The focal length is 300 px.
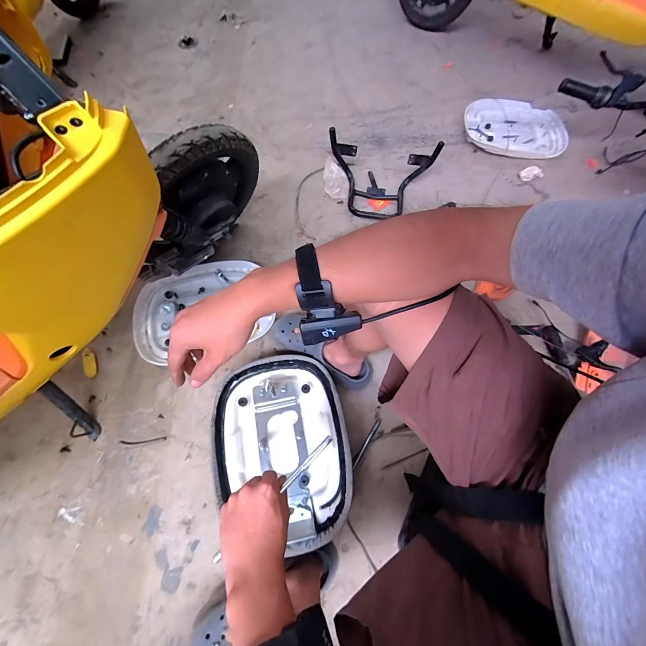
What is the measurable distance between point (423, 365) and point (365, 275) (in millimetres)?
147

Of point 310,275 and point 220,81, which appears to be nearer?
point 310,275

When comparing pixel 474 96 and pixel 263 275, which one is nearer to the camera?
pixel 263 275

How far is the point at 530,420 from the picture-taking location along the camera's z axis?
34.2 centimetres

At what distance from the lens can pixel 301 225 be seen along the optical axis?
3.081 ft

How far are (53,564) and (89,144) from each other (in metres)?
0.785

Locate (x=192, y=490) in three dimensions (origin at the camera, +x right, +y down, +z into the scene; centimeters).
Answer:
(-28.6, 36.6, 65.5)

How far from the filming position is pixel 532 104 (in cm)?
122.9

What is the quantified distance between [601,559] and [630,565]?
1.6 centimetres

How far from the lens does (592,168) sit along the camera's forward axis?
3.581 ft

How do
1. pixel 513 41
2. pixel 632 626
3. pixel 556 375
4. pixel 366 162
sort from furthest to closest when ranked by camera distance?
1. pixel 513 41
2. pixel 366 162
3. pixel 556 375
4. pixel 632 626

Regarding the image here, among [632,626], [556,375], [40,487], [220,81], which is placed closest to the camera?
[632,626]

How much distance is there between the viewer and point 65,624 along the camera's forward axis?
0.558 m

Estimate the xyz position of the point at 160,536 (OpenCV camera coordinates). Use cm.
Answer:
(-33.5, 43.9, 61.6)

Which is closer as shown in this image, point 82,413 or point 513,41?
point 82,413

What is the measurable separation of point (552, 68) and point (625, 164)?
0.690 m

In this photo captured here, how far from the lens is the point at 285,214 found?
0.961m

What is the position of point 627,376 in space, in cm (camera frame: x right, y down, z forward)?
(23.1, 4.1, 22.7)

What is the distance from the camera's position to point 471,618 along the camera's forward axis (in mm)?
308

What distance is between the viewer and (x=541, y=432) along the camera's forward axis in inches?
13.67

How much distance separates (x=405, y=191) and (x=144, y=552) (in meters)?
1.168

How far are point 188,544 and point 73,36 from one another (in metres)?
1.999

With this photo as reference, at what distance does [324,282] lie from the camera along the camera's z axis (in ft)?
0.949
